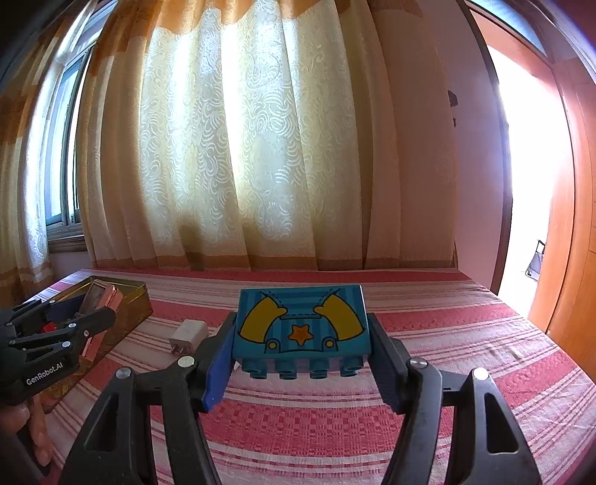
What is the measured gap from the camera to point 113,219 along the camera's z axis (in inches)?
18.19

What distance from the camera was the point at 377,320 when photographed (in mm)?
102

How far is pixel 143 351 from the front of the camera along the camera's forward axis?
8.93 inches

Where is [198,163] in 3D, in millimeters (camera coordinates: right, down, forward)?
(-220, -199, 428)

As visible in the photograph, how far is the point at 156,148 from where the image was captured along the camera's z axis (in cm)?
40.5

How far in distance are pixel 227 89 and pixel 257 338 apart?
51.9 centimetres

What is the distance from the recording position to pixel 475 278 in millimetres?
553

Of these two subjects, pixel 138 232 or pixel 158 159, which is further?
pixel 138 232

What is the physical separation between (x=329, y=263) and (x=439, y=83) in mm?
522

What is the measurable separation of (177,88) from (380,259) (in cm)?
65.2

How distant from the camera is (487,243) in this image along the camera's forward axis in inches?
20.74

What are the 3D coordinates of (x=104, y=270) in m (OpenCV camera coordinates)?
(-0.596, 0.041, 0.500)

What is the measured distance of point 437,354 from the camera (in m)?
0.223

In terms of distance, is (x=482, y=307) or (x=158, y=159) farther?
(x=158, y=159)

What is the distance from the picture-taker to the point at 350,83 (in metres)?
0.363

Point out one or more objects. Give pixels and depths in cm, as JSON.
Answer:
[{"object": "teal toy brick", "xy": [302, 325], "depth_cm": 10.1}, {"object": "white plug adapter", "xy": [188, 336], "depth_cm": 24.3}]

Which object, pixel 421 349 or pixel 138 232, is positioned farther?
pixel 138 232

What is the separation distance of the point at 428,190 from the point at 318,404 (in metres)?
0.465
